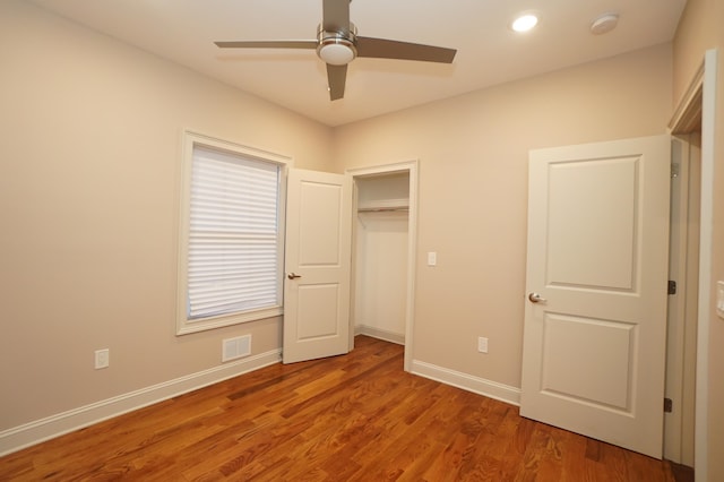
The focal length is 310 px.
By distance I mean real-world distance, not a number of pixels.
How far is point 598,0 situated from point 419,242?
2.12 meters

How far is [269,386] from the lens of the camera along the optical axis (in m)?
2.81

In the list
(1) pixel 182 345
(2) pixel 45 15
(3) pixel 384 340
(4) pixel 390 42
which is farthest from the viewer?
(3) pixel 384 340

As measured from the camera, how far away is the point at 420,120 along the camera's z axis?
10.5 feet

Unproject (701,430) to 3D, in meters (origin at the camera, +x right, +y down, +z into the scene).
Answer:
(1.38, 0.77, 1.27)

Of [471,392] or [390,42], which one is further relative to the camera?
[471,392]

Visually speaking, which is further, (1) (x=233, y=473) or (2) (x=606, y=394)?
(2) (x=606, y=394)

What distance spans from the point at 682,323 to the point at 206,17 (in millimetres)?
3619

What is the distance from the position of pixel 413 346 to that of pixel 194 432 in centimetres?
198

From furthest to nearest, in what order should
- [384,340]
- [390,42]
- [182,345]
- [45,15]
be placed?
[384,340] → [182,345] → [45,15] → [390,42]

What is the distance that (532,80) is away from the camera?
8.52 feet

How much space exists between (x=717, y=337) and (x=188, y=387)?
3.34 meters

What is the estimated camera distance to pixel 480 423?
2.31m

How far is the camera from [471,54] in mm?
2348

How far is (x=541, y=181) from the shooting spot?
7.75 feet

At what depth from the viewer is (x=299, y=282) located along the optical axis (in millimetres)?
3381

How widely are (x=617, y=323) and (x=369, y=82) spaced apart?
266 centimetres

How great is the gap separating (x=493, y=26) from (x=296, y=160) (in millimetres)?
2241

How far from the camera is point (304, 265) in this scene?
3.40 meters

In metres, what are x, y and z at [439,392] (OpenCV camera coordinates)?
(0.69, 1.35, 2.80)

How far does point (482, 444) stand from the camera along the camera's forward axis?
2.08m

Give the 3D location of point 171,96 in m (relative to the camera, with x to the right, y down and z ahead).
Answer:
(-1.55, -1.18, 2.56)

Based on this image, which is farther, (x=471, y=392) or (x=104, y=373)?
(x=471, y=392)
